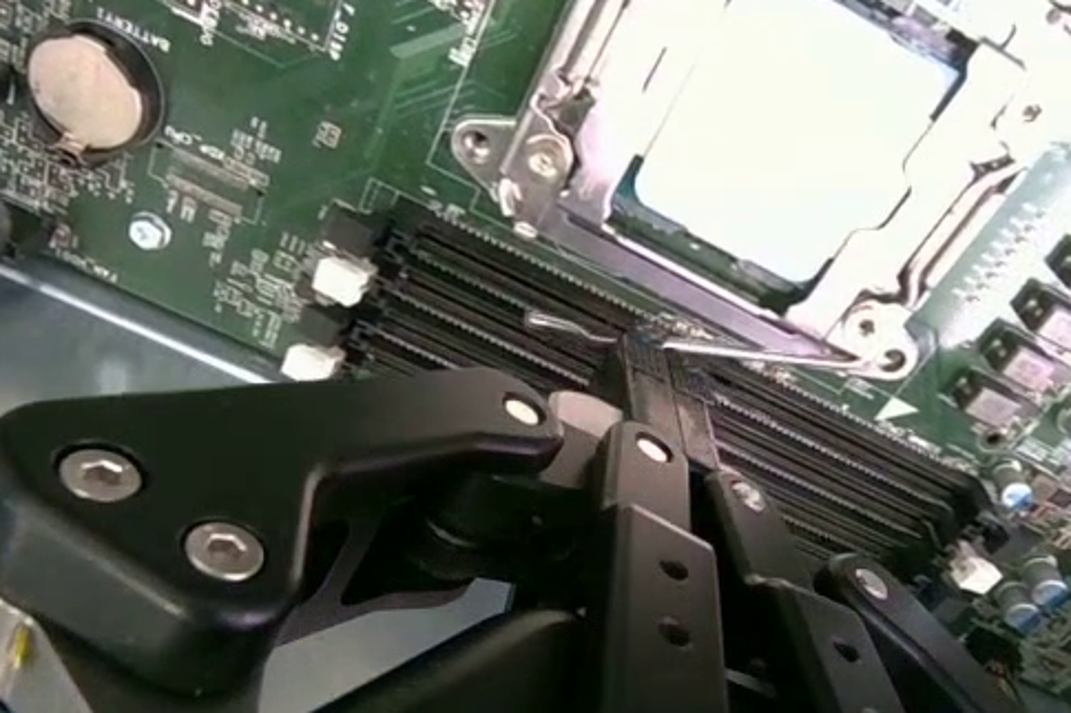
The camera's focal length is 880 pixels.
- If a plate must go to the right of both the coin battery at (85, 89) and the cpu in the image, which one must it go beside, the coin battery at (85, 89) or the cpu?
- the cpu
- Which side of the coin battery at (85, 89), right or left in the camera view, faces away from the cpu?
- left
